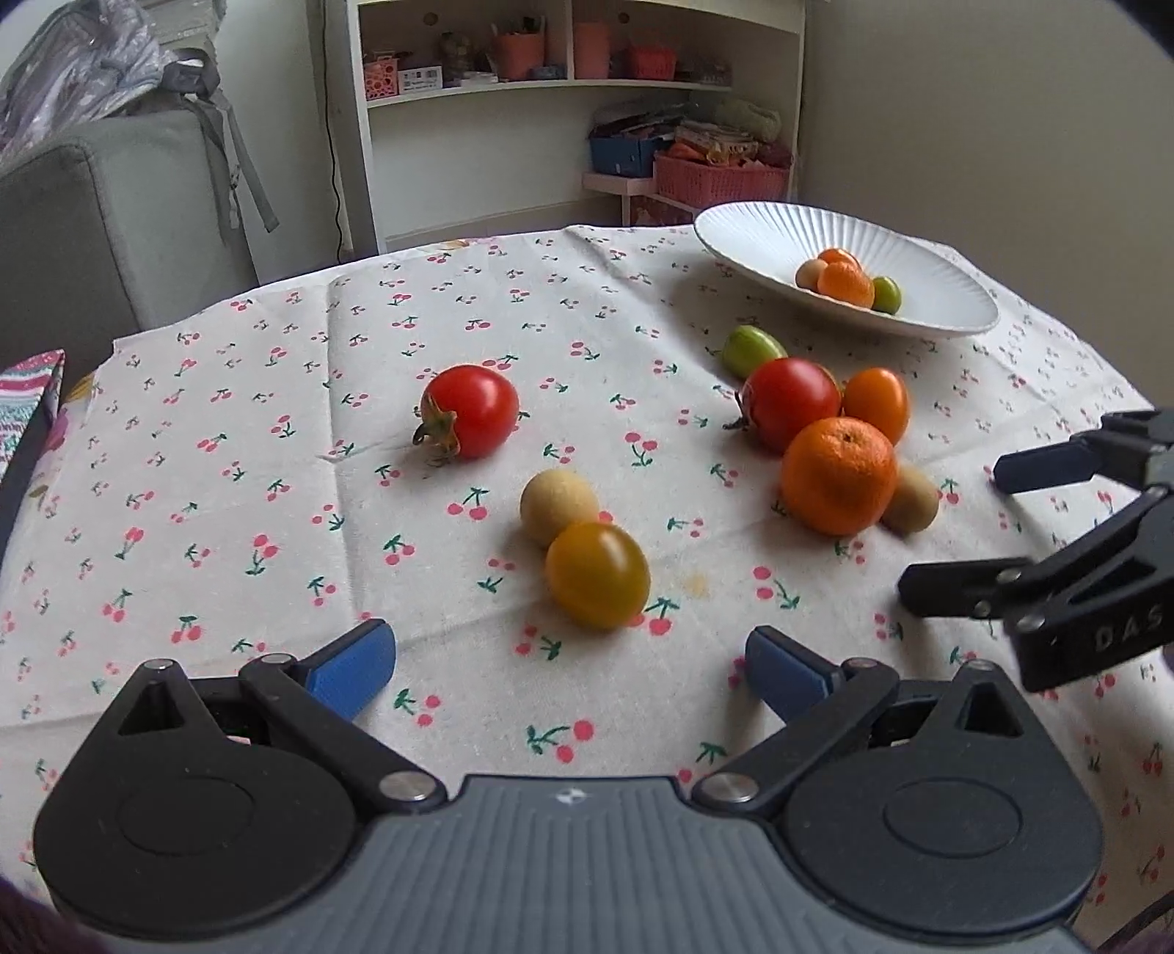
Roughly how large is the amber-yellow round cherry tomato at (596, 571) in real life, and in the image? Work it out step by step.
Physical span ≈ 3.1 cm
Endpoints: (560, 533), (636, 614)
Apparent span = √((636 − 560)² + (614 − 533)²) = 111 px
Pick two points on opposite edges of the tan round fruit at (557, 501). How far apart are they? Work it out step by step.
Physical span ≈ 2.5 cm
Endpoints: (521, 520), (589, 485)
Apparent span = √((589 − 521)² + (520 − 485)²) = 76 px
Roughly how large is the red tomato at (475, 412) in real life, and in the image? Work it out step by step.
Physical span ≈ 3.8 cm
Endpoints: (420, 401), (516, 421)
Apparent span = √((516 − 420)² + (421 − 401)²) = 98 px
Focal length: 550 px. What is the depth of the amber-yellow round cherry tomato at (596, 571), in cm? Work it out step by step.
Depth = focal length × physical span ÷ apparent span = 550 × 3.1 ÷ 111 = 15.4 cm
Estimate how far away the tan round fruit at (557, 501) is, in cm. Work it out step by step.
Depth = focal length × physical span ÷ apparent span = 550 × 2.5 ÷ 76 = 18.1 cm
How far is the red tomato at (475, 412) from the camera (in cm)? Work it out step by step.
Depth = focal length × physical span ÷ apparent span = 550 × 3.8 ÷ 98 = 21.3 cm
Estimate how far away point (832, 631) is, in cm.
15.5
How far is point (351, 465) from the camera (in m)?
0.212
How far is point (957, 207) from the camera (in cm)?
82.2
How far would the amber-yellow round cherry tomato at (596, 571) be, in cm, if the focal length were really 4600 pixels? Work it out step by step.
Depth = focal length × physical span ÷ apparent span = 4600 × 3.1 ÷ 111 = 128.5 cm
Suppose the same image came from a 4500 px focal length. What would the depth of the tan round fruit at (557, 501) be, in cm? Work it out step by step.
Depth = focal length × physical span ÷ apparent span = 4500 × 2.5 ÷ 76 = 148.0 cm
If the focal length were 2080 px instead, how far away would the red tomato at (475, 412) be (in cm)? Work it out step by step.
Depth = focal length × physical span ÷ apparent span = 2080 × 3.8 ÷ 98 = 80.7 cm
